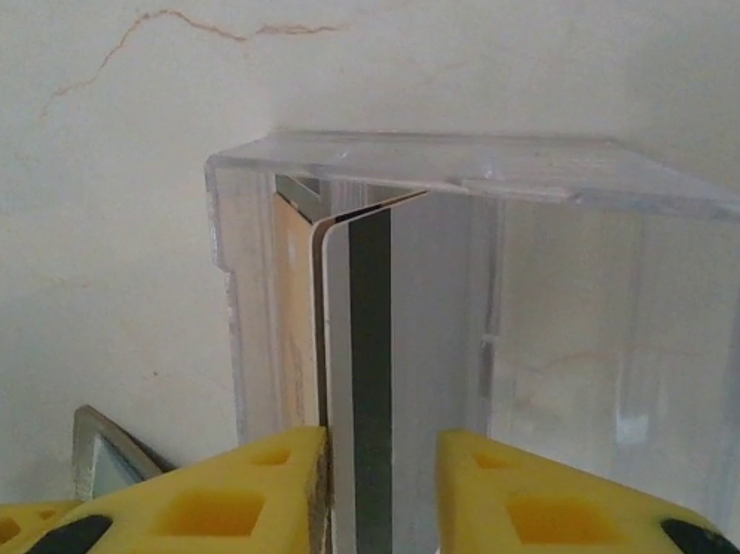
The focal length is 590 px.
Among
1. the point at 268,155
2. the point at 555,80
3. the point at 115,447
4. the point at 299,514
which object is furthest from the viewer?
the point at 115,447

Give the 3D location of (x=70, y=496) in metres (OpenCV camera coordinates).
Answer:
(-0.137, 0.101, 0.272)

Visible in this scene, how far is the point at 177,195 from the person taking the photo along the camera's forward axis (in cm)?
18.9

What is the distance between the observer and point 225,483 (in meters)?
0.073

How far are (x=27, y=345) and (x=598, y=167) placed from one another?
24.2 cm

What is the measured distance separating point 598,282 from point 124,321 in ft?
0.553

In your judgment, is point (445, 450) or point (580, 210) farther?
point (580, 210)

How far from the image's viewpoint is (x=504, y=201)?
0.460ft

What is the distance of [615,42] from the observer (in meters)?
0.119

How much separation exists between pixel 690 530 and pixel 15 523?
0.844 feet

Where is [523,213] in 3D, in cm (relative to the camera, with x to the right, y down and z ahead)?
(3.7, -1.5, 13.9)

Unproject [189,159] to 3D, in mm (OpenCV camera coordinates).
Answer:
(-57, -37, 183)

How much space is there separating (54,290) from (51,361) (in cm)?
3.5

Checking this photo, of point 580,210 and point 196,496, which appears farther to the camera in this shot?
point 580,210

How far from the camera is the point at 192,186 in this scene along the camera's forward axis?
185 millimetres

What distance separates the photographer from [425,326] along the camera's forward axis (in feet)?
0.372

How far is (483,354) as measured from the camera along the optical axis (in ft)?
0.495

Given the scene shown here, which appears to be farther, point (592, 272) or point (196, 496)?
point (592, 272)

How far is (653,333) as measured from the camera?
13.3cm

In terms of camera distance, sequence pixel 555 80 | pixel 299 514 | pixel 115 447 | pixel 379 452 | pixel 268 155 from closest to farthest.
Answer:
pixel 299 514 < pixel 379 452 < pixel 555 80 < pixel 268 155 < pixel 115 447

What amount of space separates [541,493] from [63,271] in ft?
0.698

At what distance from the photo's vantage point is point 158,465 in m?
0.235

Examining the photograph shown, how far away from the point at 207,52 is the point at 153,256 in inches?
2.88
